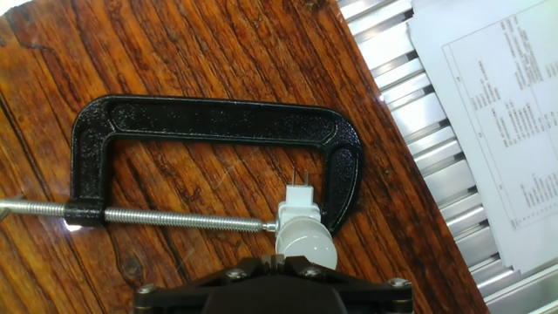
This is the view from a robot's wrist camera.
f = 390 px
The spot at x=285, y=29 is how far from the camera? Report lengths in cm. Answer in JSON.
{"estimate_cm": 40.2}
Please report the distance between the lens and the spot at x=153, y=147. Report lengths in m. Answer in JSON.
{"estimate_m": 0.409}
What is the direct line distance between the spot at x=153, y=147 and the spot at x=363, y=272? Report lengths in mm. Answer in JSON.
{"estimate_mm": 259}
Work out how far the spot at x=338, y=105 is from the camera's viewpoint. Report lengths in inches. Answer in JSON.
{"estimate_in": 16.2}
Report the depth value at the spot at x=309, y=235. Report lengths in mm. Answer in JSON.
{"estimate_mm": 317}
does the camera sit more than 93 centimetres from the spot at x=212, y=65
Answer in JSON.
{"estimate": false}
